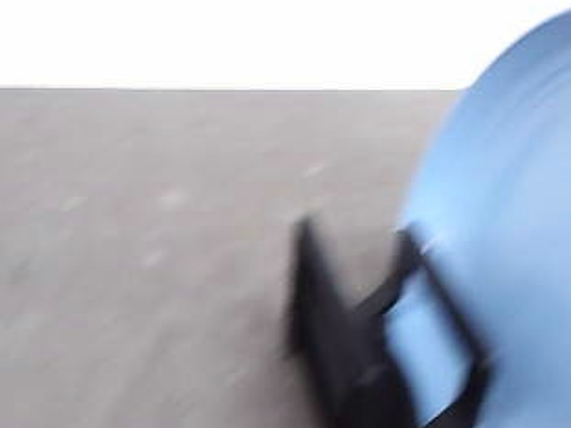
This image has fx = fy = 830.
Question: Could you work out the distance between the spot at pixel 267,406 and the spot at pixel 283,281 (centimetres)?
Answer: ~10.8 cm

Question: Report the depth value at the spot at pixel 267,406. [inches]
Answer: ~15.6 in

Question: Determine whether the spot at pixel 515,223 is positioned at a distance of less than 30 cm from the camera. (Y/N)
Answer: N

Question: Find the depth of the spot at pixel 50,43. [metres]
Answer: ~0.698 m

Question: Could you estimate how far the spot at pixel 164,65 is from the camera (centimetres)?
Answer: ~72.6 cm

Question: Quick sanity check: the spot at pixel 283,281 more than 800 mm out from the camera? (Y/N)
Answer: N

